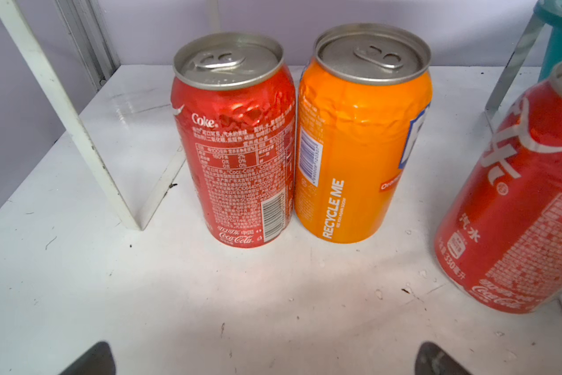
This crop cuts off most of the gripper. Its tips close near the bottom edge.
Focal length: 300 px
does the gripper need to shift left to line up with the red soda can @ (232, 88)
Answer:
Yes.
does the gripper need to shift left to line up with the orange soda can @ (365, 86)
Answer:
No.
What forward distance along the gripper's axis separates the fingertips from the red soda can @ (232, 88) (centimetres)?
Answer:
The red soda can @ (232, 88) is 7.2 cm ahead.
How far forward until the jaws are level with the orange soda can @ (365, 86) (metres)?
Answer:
It's 0.070 m.
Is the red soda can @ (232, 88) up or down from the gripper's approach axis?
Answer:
In the end effector's frame, pointing straight at the red soda can @ (232, 88) requires the gripper to move up.
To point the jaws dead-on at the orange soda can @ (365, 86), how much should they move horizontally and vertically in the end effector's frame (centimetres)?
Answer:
The in-plane displacement from the gripper axis to the orange soda can @ (365, 86) amounts to 4.3 cm to the right and 6.8 cm up.
